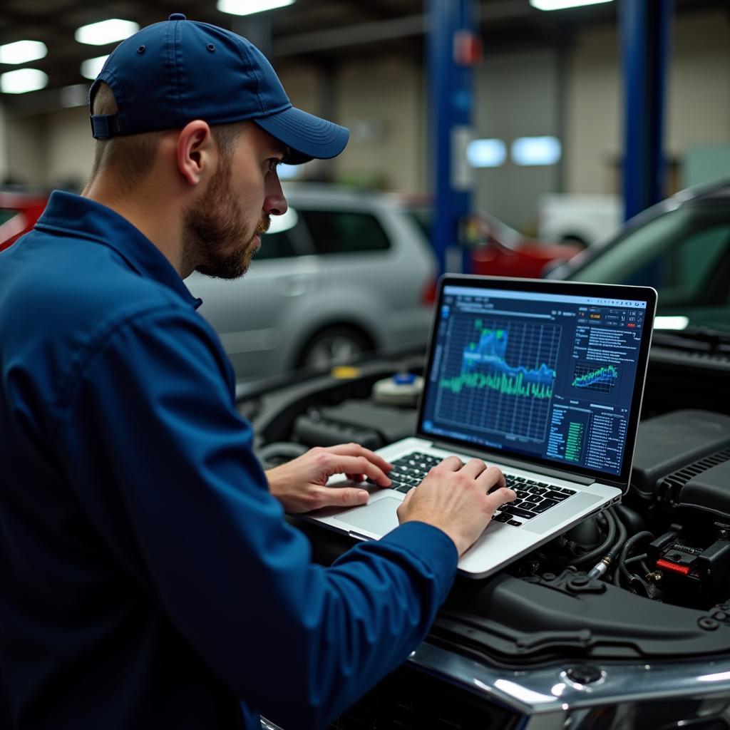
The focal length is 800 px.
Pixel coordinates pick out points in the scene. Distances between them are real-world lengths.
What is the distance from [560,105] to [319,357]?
12137 millimetres

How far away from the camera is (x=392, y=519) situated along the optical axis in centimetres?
136

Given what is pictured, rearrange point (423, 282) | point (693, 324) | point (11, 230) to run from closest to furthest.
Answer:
point (693, 324) → point (11, 230) → point (423, 282)

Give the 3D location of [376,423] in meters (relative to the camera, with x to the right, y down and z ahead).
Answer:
(0.03, 0.15, 2.06)

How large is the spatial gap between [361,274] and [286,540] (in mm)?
4874

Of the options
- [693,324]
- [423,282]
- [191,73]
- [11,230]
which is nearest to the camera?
[191,73]

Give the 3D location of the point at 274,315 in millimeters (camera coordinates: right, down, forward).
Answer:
(-595, -327, 5262)

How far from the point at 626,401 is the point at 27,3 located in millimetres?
13375

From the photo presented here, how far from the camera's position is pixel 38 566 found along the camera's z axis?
3.05 feet

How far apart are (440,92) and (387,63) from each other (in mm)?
13149

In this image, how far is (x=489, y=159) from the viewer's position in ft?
56.0

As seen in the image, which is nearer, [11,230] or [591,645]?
[591,645]

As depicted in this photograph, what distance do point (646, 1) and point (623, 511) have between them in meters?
4.84

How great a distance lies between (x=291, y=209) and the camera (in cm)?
550

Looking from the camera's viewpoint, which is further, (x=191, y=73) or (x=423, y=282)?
(x=423, y=282)

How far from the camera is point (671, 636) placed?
1111mm

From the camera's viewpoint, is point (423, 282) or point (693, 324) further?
point (423, 282)

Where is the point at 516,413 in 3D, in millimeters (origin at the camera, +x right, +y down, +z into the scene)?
(296, 95, 1556)

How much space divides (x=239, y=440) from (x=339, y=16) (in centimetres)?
1485

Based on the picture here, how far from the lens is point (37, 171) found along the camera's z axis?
23422 millimetres

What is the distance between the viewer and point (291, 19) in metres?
14.3

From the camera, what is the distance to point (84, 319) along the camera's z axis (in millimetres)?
861

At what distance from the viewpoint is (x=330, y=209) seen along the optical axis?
5.68 meters
